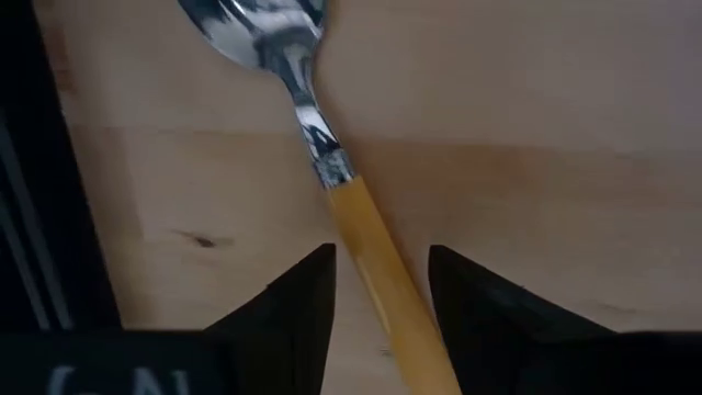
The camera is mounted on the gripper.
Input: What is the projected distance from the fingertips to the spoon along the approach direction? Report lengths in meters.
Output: 0.021 m.
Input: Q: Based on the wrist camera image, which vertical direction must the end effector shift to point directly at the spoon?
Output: Up.
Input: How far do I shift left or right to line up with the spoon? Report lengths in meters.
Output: 0.037 m left.
